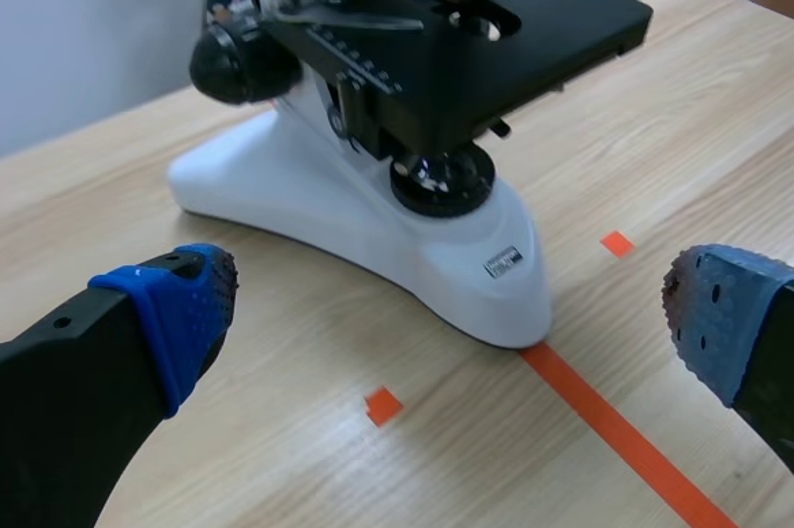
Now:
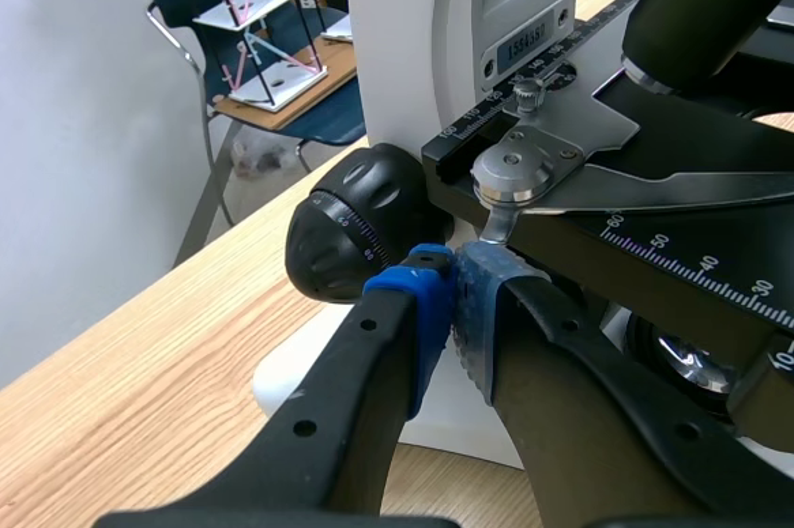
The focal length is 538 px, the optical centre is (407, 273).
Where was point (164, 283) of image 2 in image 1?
[126, 116]
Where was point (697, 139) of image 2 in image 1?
[377, 8]
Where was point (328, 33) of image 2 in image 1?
out of view
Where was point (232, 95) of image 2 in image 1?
[231, 8]
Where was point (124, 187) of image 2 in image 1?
[118, 73]
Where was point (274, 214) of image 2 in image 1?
hidden
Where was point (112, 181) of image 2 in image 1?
[107, 65]
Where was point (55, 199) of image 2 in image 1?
[51, 68]
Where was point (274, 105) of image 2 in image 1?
hidden
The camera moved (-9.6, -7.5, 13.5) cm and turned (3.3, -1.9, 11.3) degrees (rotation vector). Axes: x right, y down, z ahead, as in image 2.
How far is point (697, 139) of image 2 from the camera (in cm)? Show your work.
In image 1: (377, 8)
Lens distortion: small
Corrected for the turn = (377, 8) rotated by (-3.3, 1.9, -11.3) degrees = (348, 55)
Parallax in x = 348 − 697 = -349 px
Pixels from centre = 348 − 407 = -59 px
Depth = (focal length × move right − pixels from centre × move ahead) / parallax = (538 × (-9.6) − (-59) × 13.5) / (-349) = (-5164.8 − (-796.5)) / (-349) = -4368.3 / (-349) = 12.5 cm
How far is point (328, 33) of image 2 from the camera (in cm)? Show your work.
In image 1: out of view, so can't triangulate
Estimated depth ≈ 123.0 cm
